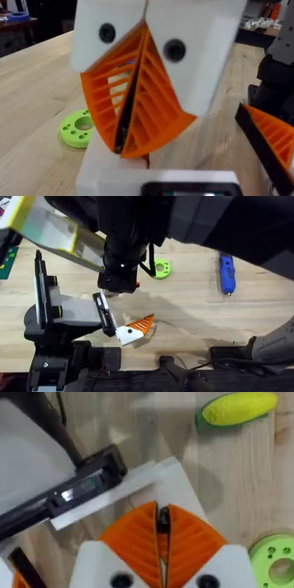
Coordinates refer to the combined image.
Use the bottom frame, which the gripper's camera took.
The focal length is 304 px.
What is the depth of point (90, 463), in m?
0.18
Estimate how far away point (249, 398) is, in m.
0.34
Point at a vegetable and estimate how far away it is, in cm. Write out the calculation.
Position in the image: (238, 407)
Endpoints: (195, 415), (276, 403)
Apparent size = sqrt((276 - 195)^2 + (415 - 403)^2) = 82 px
True size: about 9.1 cm
Distance = focal length * true size / apparent size = 304 * 9.1 / 82 = 33.7 cm
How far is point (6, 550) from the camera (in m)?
0.21
